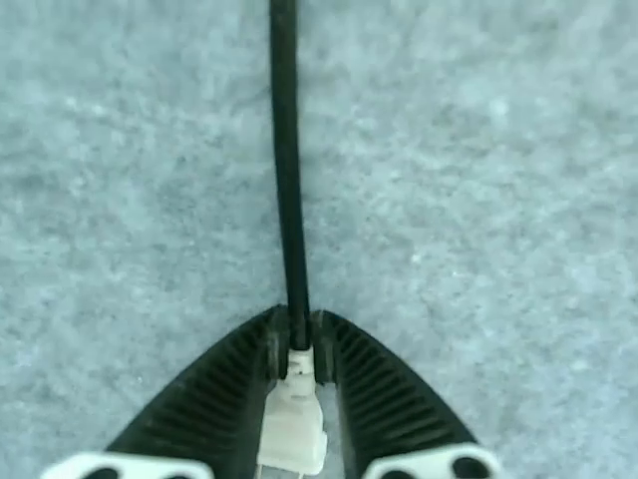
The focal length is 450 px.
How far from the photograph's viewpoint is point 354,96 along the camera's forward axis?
3.70 inches

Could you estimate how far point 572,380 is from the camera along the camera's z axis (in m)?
0.128

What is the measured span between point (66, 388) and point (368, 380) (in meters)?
0.094

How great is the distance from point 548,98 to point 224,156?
0.070 metres

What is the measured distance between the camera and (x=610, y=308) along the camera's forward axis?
0.384 ft

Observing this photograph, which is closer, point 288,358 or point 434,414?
point 434,414

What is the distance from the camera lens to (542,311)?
4.63 inches

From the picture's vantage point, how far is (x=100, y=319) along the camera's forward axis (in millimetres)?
120

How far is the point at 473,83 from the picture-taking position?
0.093 meters

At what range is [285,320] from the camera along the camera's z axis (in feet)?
0.370

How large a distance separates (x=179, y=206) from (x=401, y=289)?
5.8 cm

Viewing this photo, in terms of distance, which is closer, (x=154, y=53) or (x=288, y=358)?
(x=154, y=53)

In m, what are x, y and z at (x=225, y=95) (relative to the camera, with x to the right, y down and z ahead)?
(-0.022, -0.030, 0.094)

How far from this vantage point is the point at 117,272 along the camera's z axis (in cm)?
11.3

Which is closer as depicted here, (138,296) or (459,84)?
(459,84)

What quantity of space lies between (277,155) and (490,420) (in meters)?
0.101

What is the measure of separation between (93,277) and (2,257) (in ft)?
0.073

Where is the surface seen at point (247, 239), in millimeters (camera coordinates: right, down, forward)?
(-20, 0, 109)

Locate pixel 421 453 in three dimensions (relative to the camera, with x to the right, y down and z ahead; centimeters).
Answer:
(1.6, 3.7, 7.8)

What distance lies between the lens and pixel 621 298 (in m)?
0.116

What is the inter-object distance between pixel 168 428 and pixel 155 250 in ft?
0.143
